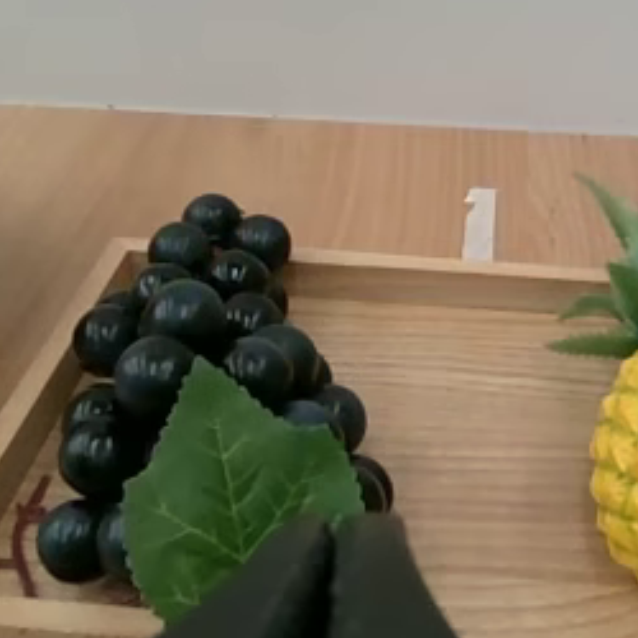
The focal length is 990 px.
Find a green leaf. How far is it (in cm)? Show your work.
Location: (230, 488)
Edges: (124, 525), (299, 425)
Span in pixels = √((299 − 124)² + (525 − 425)²) = 202 px
Actual span ≈ 4.3 cm
Depth = focal length × actual span ÷ span in pixels = 990 × 4.3 ÷ 202 = 21.1 cm
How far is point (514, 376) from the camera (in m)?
0.32
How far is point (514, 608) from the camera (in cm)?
25.0
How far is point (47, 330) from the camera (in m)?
0.35
